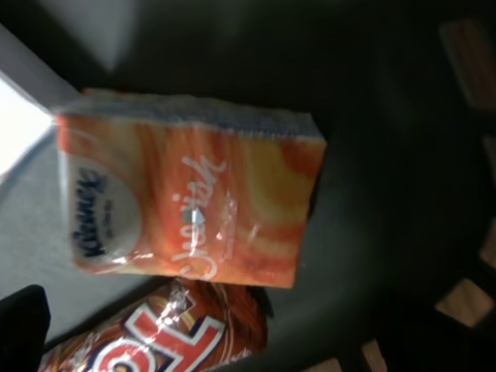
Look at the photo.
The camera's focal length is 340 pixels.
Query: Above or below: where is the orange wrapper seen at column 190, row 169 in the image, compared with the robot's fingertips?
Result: In the image, the orange wrapper seen at column 190, row 169 is above the robot's fingertips.
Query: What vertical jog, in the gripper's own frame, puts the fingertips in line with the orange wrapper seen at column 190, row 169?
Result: Go 1.4 inches up.
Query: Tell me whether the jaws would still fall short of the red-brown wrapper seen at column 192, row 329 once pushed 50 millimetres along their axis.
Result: Nope
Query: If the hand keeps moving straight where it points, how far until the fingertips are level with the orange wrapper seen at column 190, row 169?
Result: Around 0.5 inches to go.
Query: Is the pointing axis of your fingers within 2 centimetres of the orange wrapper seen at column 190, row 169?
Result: Nope
